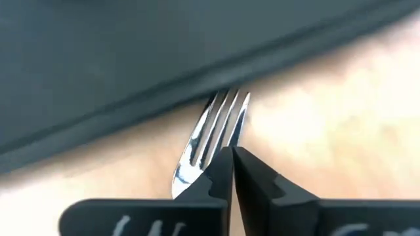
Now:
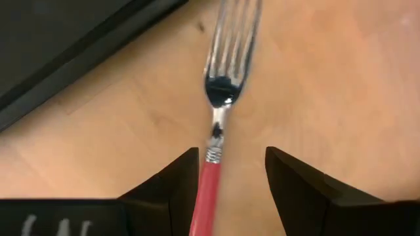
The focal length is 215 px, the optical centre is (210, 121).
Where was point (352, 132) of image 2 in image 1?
out of view
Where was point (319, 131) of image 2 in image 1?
out of view
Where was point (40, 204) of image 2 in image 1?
on the gripper
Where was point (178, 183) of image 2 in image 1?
on the gripper
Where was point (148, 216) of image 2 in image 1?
on the gripper
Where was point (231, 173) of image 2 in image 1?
out of view
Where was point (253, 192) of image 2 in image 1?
out of view
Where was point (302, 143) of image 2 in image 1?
out of view
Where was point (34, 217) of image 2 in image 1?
on the gripper
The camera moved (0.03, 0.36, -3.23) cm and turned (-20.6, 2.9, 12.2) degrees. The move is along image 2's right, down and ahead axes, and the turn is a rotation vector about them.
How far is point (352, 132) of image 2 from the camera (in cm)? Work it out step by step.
Same point in image 1: out of view, so can't triangulate
Depth ≈ 13.9 cm
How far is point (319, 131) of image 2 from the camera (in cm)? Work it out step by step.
Same point in image 1: out of view, so can't triangulate
Depth ≈ 13.9 cm
